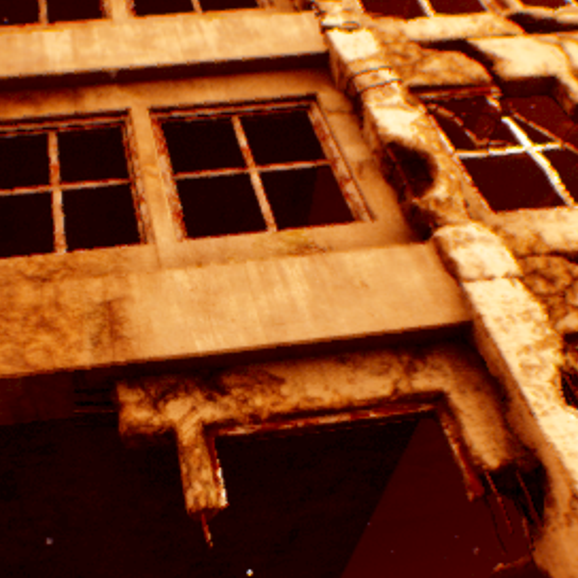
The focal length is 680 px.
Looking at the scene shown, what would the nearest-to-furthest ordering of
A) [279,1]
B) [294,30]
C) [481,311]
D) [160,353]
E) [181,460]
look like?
[181,460] → [160,353] → [481,311] → [294,30] → [279,1]

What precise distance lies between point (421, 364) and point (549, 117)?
1734 cm

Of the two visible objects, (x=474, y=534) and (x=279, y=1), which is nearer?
(x=279, y=1)

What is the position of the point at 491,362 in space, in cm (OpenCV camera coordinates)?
(108, 44, 391)

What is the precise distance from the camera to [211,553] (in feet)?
20.4

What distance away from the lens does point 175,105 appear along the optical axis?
563cm

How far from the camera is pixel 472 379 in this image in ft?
13.1

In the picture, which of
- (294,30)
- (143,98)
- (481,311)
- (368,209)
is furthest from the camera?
(294,30)

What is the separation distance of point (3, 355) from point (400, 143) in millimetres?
3122

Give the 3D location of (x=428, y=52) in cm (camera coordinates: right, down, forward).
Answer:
(112, -193, 659)

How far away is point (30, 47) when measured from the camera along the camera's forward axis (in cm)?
581

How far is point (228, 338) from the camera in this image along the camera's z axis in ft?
12.4

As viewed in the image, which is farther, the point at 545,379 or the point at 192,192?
the point at 192,192

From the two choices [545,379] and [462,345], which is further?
[462,345]

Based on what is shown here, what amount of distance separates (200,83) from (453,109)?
9.07 metres

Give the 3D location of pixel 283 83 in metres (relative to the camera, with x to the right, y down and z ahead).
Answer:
(-0.10, -1.58, 5.99)

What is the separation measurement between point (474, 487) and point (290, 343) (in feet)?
4.02

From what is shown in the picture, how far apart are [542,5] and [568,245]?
563 inches

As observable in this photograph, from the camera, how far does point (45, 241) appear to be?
6.91 m

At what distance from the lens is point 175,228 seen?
15.4ft

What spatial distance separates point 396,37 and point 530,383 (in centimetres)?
399

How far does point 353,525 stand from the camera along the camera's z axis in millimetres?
6481

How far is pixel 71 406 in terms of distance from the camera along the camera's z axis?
3.73 metres
